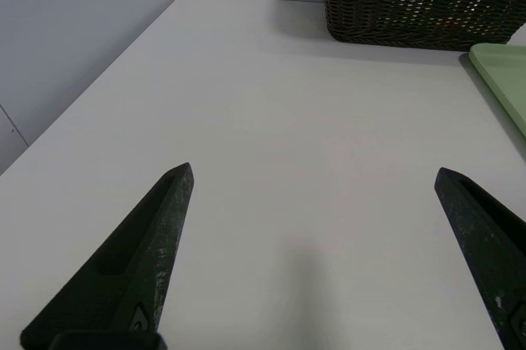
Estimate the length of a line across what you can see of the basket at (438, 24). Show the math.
Real size ≈ 23.7 cm
Opposite edges: (327, 25), (521, 25)
Size in pixels = 521 - 327 = 194 px
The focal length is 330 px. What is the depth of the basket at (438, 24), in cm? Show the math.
Distance = focal length * real size / size in pixels = 330 * 23.7 / 194 = 40.3 cm
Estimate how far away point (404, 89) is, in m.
0.35
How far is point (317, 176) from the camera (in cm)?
25.2
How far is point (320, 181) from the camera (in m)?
0.25
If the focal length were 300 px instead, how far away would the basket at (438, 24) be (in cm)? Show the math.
Distance = focal length * real size / size in pixels = 300 * 23.7 / 194 = 36.6 cm
